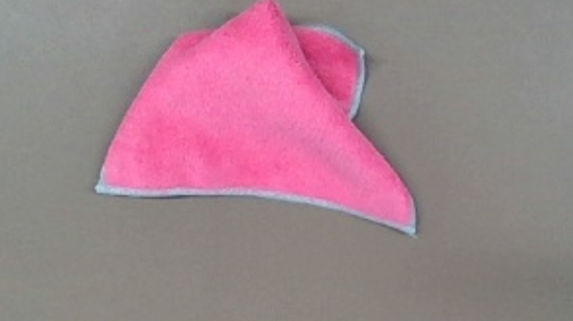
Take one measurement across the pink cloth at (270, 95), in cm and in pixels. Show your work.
Real span ≈ 12.7 cm
Opposite edges: (257, 195), (282, 10)
Span in the image = √((282 - 257)² + (195 - 10)²) = 187 px
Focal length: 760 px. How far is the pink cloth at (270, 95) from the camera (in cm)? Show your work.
Distance from the camera = focal length · real span / span in the image = 760 · 12.7 / 187 = 51.6 cm
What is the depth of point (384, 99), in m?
0.532
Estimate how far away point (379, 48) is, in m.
0.522
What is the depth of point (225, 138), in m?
0.525
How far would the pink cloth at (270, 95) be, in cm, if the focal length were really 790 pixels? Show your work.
Distance from the camera = focal length · real span / span in the image = 790 · 12.7 / 187 = 53.7 cm
